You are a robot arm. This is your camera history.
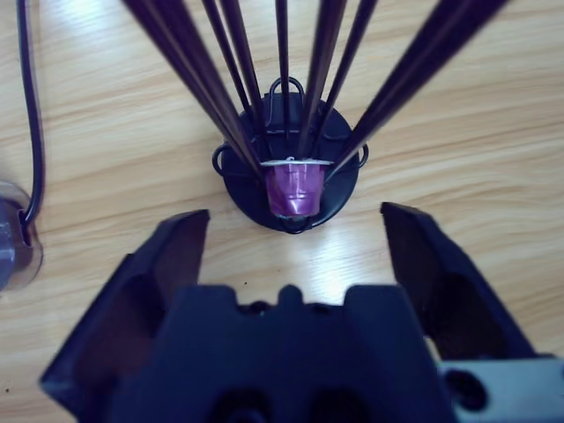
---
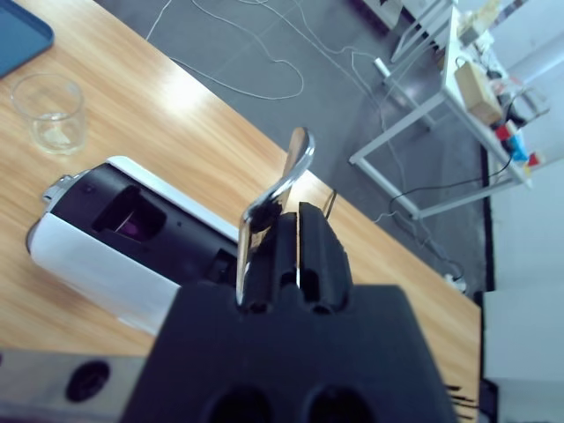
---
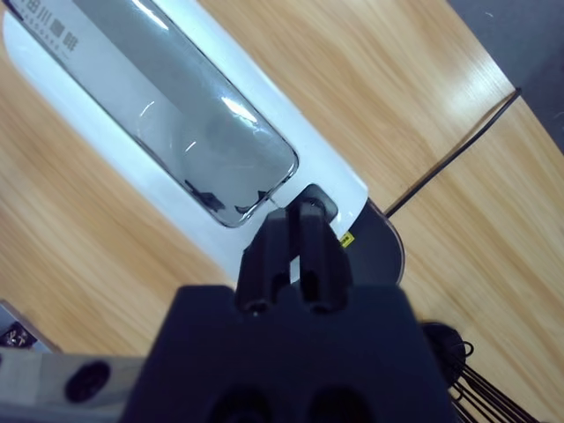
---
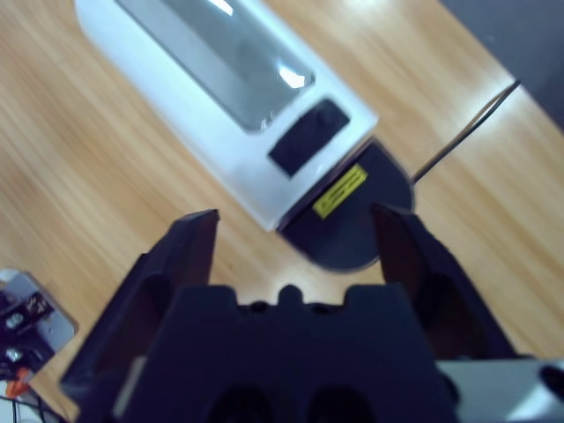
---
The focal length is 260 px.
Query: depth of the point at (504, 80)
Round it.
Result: 38 cm.
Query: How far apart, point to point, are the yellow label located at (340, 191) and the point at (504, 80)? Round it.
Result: 39 cm.
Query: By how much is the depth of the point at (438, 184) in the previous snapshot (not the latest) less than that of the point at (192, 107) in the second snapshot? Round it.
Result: 13 cm.
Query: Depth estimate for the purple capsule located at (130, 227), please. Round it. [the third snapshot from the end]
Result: 20 cm.
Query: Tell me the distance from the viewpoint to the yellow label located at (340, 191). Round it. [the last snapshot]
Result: 19 cm.
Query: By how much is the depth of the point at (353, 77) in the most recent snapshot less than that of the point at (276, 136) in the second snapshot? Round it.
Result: 123 cm.
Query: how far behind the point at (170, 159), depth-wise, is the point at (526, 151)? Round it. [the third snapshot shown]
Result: 24 cm.
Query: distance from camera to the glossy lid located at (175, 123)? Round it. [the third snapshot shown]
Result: 12 cm.
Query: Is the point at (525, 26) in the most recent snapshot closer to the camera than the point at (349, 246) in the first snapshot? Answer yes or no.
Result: No.
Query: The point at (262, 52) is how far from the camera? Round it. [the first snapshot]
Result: 21 cm.
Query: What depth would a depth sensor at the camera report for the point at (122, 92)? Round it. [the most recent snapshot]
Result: 35 cm.
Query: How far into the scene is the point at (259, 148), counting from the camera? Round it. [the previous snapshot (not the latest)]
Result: 12 cm.
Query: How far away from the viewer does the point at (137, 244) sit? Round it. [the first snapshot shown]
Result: 21 cm.
